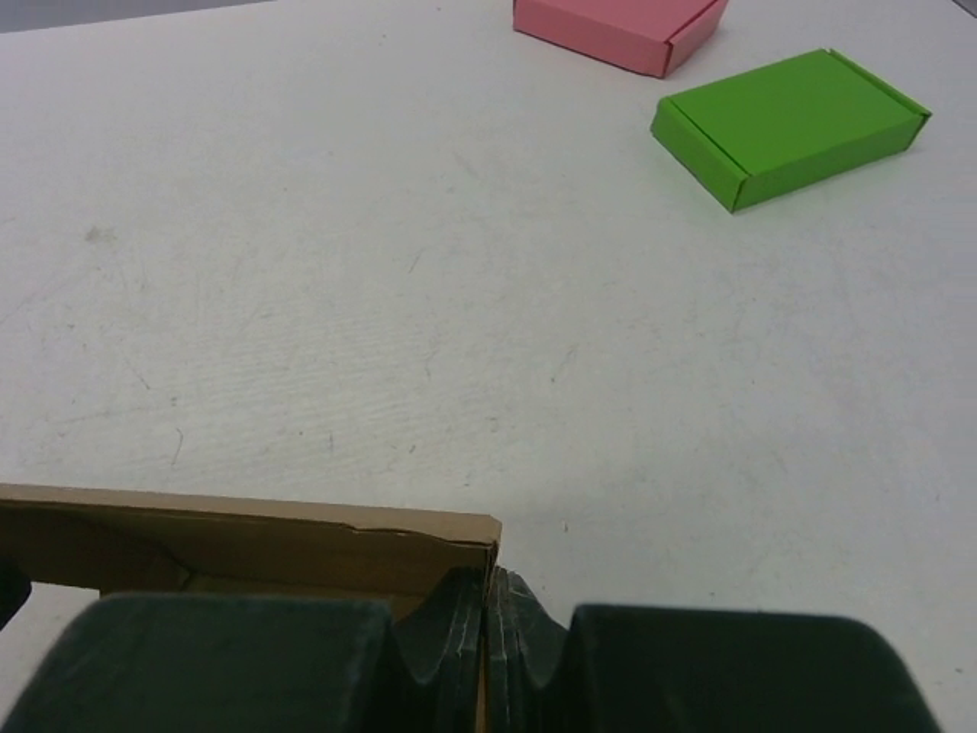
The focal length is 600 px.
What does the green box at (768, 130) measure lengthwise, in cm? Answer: 13.1
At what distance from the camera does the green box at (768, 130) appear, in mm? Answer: 332
